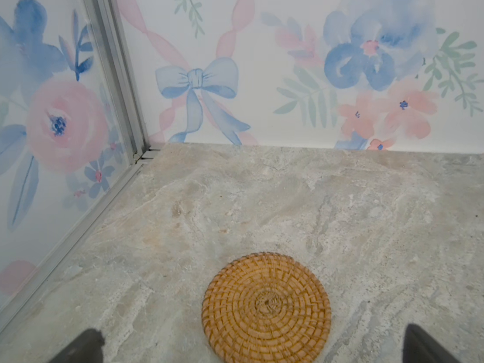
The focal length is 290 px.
Prompt: Judging by the image, how wide do you think the rattan coaster located at 266,315 is?
Response: 10.2 centimetres.

Prompt: Where along the depth axis is the rattan coaster located at 266,315, counting from the camera?
Response: 23.6 centimetres.

